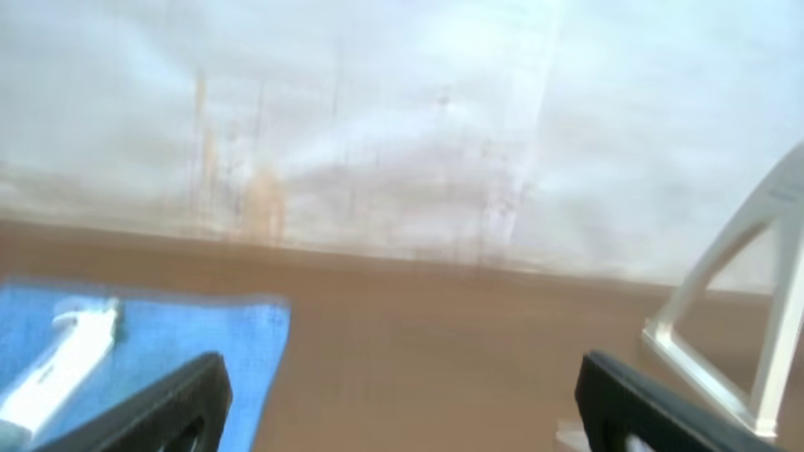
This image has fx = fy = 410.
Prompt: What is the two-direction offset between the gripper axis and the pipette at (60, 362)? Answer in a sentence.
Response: Move the gripper 28.0 cm to the left and 16.9 cm down.

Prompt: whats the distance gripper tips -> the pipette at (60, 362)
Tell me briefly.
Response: roughly 36.1 cm

